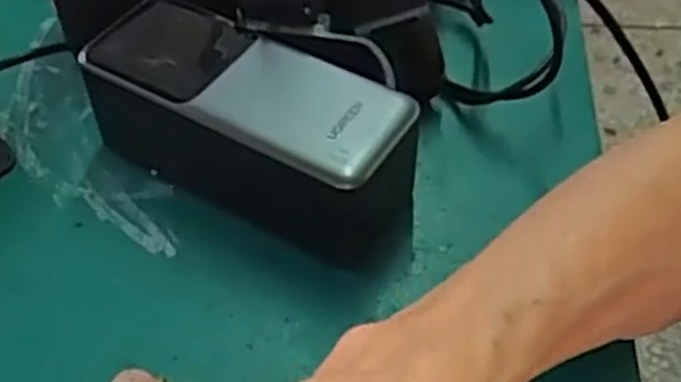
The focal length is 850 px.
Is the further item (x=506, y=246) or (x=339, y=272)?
(x=339, y=272)

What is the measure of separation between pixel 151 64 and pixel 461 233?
5.43 inches

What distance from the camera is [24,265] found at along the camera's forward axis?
0.332m

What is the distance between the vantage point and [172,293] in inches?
12.71

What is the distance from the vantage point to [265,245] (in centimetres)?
33.7

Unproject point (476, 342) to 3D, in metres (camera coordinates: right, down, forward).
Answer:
(0.036, 0.040, 0.221)

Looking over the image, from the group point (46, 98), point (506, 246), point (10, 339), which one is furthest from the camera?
point (46, 98)

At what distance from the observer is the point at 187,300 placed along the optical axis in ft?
1.050

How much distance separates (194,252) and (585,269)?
15.3cm

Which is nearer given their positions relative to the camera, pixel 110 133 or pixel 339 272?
pixel 339 272

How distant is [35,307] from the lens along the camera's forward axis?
32.0 centimetres

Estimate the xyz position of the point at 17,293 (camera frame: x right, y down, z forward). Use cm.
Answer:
(-12.1, 3.9, 32.4)

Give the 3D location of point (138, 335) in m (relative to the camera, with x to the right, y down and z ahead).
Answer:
(-0.073, 0.053, 0.311)

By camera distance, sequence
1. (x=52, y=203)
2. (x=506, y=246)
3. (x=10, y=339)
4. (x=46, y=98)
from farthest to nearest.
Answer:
(x=46, y=98) > (x=52, y=203) > (x=10, y=339) > (x=506, y=246)

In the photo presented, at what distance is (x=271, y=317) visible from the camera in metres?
0.315

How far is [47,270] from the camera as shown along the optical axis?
1.082ft

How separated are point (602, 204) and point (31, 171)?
0.764 ft

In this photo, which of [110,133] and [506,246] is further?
[110,133]

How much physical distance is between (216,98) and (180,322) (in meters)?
0.084

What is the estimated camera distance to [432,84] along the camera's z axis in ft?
1.259

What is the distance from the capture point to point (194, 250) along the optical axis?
13.18 inches

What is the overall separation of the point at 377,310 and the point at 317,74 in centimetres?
9.2

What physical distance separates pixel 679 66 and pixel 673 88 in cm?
6.4
